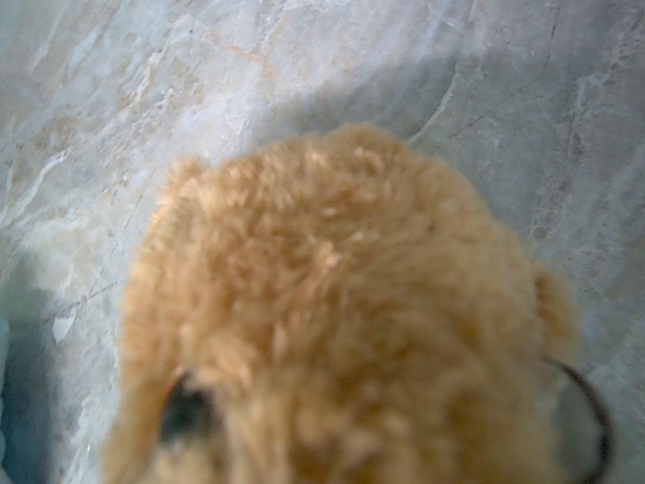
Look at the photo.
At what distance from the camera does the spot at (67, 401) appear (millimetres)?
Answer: 169 mm from the camera.
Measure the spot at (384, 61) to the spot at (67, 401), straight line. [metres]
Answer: roughly 0.258 m
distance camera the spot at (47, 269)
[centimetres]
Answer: The camera is 18.4 cm from the spot at (47, 269).
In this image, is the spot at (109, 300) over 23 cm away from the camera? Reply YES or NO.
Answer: NO
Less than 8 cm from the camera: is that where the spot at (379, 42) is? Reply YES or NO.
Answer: NO
